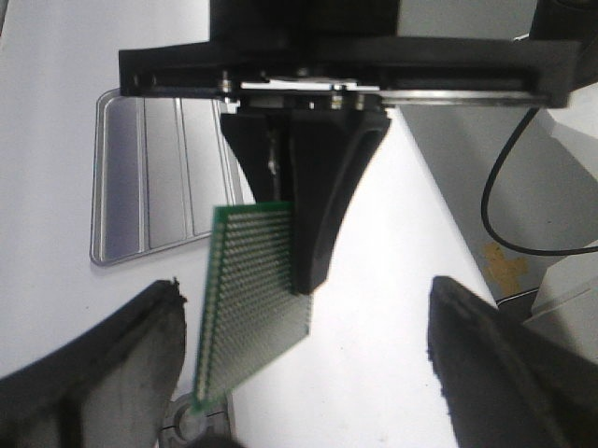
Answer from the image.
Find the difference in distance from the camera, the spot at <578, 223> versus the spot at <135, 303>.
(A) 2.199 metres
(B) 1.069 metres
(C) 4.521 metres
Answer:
(B)
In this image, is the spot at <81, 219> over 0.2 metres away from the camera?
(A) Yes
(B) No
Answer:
(A)
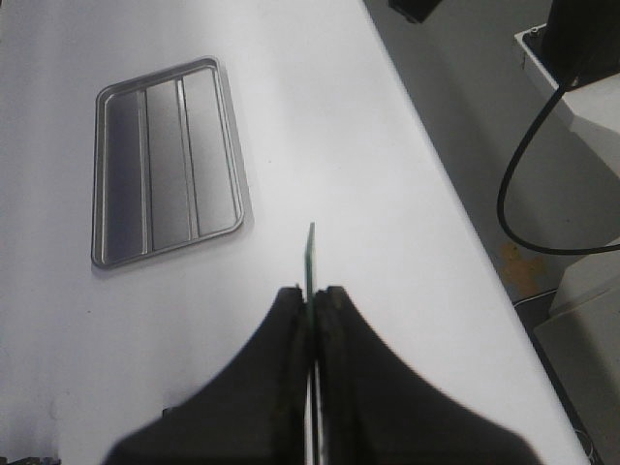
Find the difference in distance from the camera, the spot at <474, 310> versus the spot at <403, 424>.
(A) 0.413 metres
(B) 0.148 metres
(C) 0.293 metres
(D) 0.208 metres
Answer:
(C)
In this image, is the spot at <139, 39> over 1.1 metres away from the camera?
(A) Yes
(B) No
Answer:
(B)
